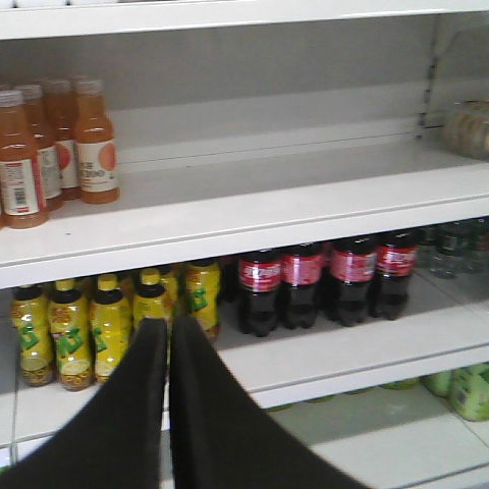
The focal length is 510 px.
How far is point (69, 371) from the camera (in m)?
0.854
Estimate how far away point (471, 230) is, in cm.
112.1
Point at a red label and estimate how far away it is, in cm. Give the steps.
Pixel: (259, 277)
Opposite edges: (238, 276), (280, 276)
Size in the image = 280 - 238 = 42 px
Real size ~ 7.7 cm
Depth = focal length * real size / size in the image = 510 * 7.7 / 42 = 93.5 cm
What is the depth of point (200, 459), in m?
0.065
